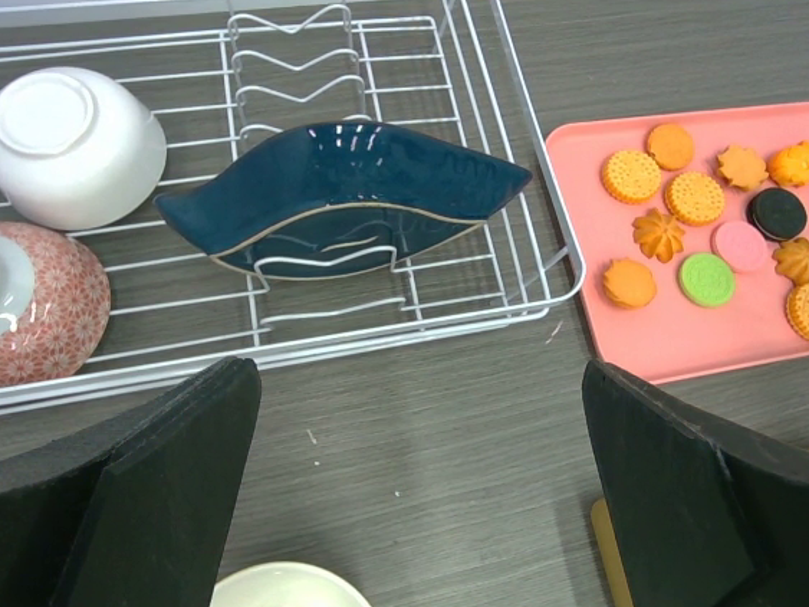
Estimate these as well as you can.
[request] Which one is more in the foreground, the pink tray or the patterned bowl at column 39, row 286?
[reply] the patterned bowl
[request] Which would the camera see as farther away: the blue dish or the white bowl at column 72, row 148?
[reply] the white bowl
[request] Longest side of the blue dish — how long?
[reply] 18.4 cm
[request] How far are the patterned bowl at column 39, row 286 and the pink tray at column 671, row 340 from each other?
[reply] 41.8 cm
